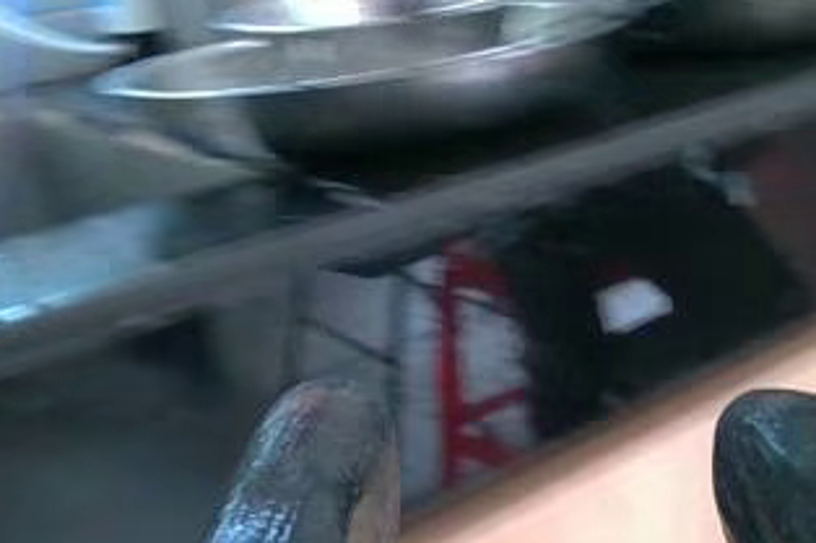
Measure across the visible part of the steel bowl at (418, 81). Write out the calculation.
True span ≈ 15.7 cm
Edges: (148, 116), (599, 59)
Apparent span = √((599 - 148)² + (116 - 59)²) = 455 px
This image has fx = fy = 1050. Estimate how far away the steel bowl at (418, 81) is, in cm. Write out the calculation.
Depth = focal length × true span / apparent span = 1050 × 15.7 / 455 = 36.2 cm
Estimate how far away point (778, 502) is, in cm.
8.4
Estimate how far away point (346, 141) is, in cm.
34.6
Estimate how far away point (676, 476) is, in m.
0.415
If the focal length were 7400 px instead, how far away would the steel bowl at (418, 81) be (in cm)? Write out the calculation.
Depth = focal length × true span / apparent span = 7400 × 15.7 / 455 = 255.3 cm
